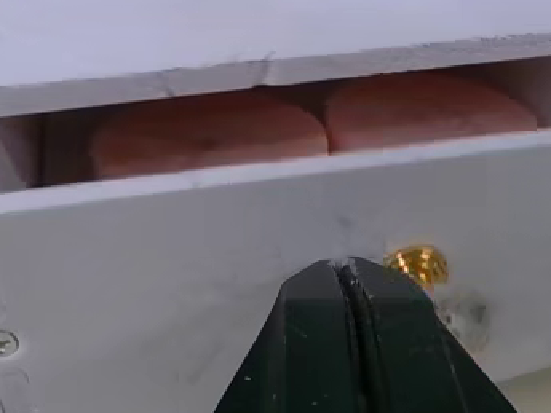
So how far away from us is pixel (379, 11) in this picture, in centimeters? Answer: 14.1
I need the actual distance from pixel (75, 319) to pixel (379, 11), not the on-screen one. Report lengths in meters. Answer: 0.092
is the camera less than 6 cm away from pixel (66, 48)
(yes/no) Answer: no
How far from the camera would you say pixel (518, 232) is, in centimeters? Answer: 11.2
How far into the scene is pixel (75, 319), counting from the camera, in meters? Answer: 0.098
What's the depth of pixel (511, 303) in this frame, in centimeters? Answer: 12.2
